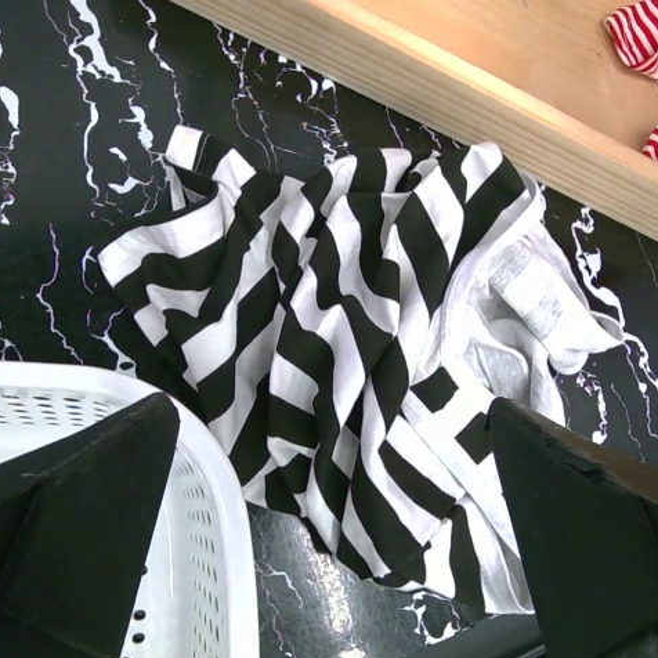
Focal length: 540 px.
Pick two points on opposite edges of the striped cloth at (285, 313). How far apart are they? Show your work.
Physical size ≈ 27.3 cm
Edges: (99, 252), (560, 405)
Apparent size = √((560 - 99)² + (405 - 252)²) = 486 px
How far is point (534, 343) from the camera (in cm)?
32.8
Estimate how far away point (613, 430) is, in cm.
37.3
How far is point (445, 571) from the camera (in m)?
0.271
